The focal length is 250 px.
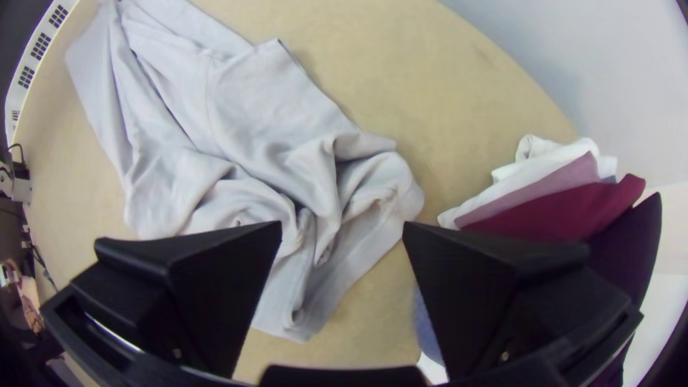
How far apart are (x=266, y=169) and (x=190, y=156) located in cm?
8.4

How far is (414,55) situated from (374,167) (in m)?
0.147

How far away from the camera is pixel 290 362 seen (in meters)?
0.196

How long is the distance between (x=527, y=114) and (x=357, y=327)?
33.4 centimetres

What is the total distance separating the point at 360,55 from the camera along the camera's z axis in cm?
24.4

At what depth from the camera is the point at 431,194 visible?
23.3 centimetres

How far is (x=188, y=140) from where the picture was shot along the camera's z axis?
0.707ft

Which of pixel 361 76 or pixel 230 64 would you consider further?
pixel 361 76

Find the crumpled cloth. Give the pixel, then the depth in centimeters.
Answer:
[265, 150], 20.1 centimeters

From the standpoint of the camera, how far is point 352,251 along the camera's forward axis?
0.219m

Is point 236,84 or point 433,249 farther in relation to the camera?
point 236,84

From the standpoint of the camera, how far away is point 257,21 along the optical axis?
0.782 feet

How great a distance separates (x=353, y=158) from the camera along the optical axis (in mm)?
209

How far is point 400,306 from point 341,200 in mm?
132

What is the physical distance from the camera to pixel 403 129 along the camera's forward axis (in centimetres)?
23.8

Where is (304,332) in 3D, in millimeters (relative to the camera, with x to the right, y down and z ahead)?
(-39, 164, 197)

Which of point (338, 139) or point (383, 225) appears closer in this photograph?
point (338, 139)

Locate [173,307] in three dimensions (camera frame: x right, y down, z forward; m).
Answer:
(-0.039, 0.033, 0.039)
